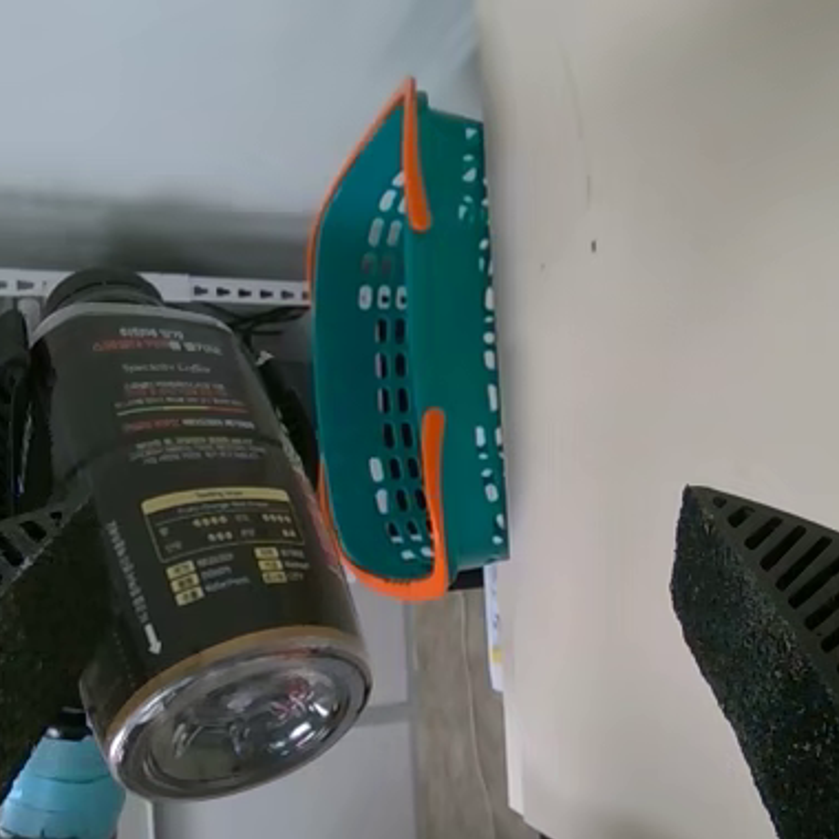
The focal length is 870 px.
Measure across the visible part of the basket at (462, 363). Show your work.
Actual size ≈ 38.2 cm
Edge pixels: (389, 103), (419, 597)
Size in the image = √((419 - 389)² + (597 - 103)²) = 495 px
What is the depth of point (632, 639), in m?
0.497
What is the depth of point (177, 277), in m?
1.165
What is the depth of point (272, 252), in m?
1.351
